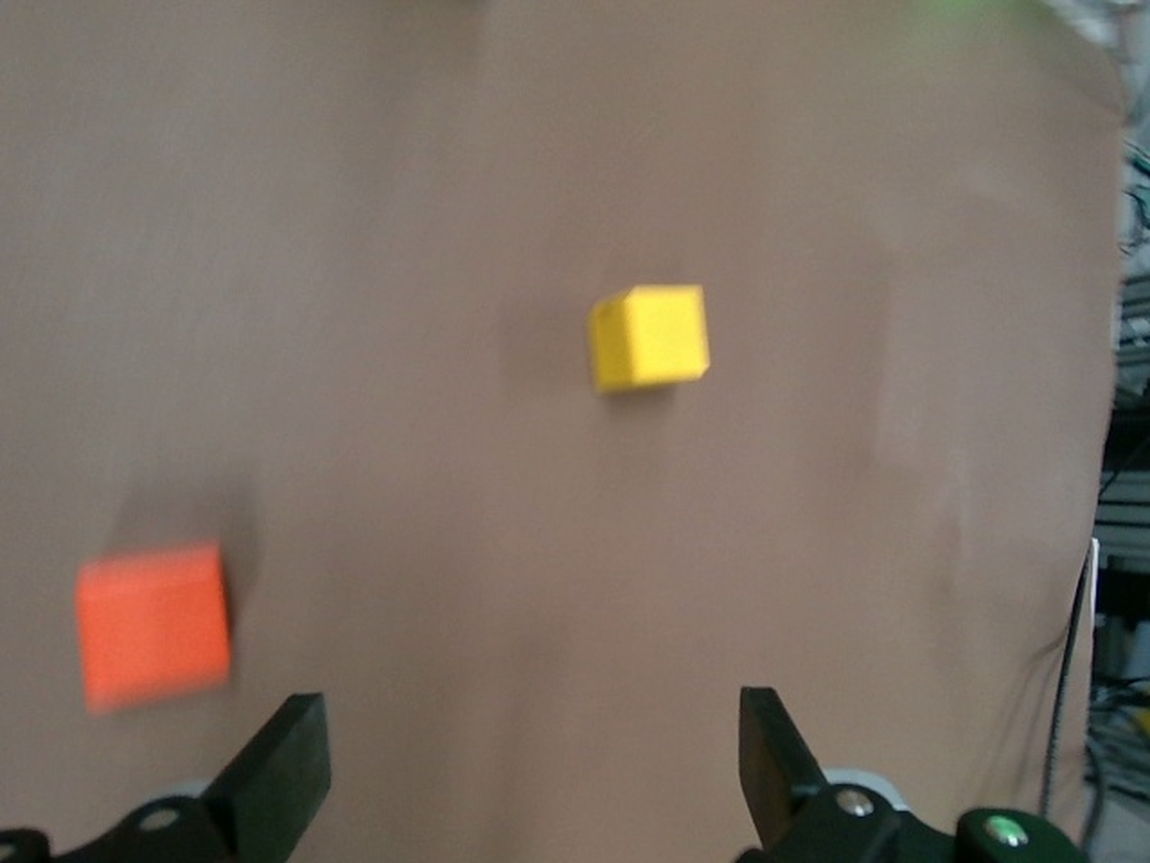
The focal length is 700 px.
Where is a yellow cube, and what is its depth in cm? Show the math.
Location: (649, 331)
Edges: (592, 343), (704, 329)
Size in the image = sqrt((704 - 592)^2 + (343 - 329)^2) = 113 px
True size: about 6.7 cm
Depth = focal length * true size / size in the image = 700 * 6.7 / 113 = 41.5 cm
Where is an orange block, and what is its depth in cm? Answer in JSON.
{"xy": [150, 610], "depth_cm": 27.9}
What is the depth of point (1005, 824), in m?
0.10
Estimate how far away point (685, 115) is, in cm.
47.7
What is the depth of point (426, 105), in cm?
39.5
